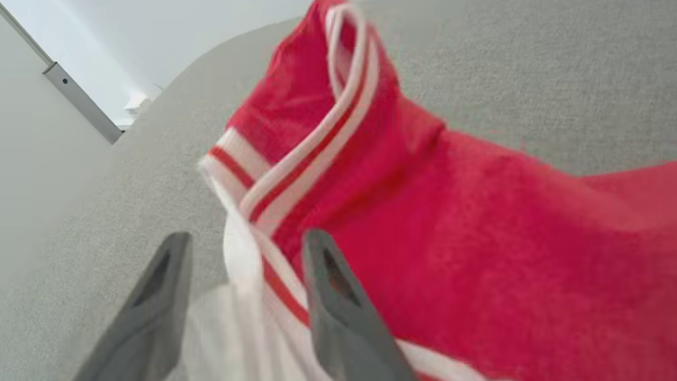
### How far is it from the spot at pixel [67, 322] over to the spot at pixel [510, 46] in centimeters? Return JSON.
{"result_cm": 33.5}

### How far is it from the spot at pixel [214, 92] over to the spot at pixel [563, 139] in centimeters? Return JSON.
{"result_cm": 32.0}

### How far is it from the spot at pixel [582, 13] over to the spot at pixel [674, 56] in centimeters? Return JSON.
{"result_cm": 7.1}

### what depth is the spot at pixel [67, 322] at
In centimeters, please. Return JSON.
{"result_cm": 27.2}

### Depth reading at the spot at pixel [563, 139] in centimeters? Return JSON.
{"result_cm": 21.9}

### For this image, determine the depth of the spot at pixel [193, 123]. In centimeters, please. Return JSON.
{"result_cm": 39.6}

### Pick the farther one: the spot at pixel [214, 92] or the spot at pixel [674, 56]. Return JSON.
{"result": "spot at pixel [214, 92]"}

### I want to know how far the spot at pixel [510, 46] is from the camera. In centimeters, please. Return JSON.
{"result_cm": 28.9}

